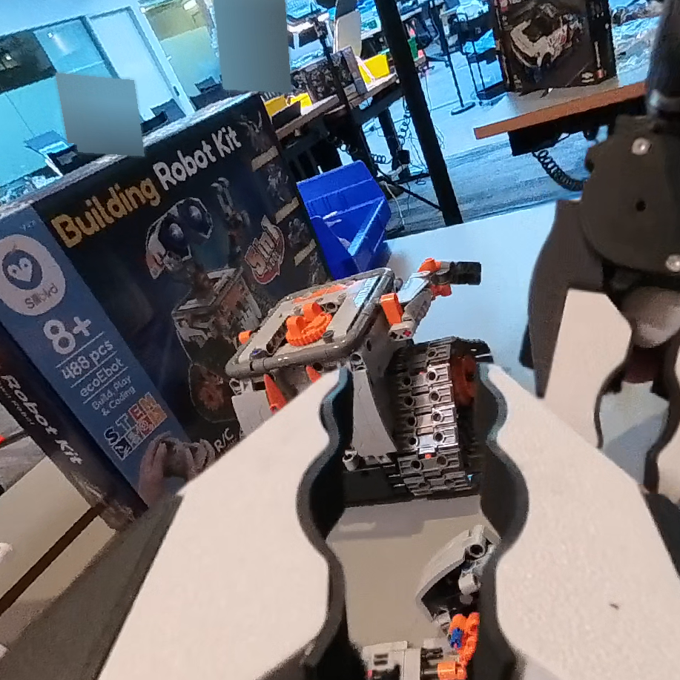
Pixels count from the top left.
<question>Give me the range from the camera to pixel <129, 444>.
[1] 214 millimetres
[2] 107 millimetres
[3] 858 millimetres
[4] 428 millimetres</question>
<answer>4</answer>
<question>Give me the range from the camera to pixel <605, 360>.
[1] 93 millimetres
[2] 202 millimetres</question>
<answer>2</answer>
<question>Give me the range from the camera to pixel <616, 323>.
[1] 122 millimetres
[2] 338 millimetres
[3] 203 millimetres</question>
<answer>3</answer>
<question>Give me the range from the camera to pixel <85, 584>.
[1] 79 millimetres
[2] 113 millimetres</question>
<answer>1</answer>
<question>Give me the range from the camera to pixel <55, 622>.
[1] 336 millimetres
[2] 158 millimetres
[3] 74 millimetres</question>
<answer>3</answer>
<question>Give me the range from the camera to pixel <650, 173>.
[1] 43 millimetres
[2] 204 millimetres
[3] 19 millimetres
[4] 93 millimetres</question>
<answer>2</answer>
